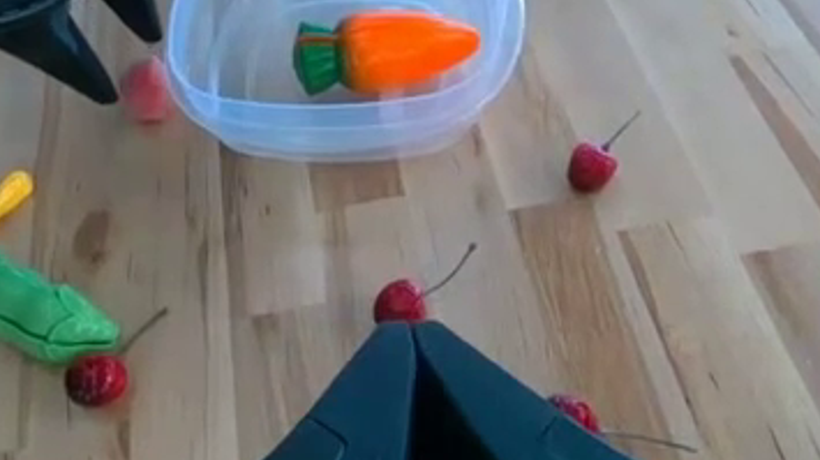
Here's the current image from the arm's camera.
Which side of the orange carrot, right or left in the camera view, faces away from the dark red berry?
right

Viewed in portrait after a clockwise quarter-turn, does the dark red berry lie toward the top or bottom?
top

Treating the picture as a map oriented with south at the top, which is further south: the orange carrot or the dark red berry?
the orange carrot

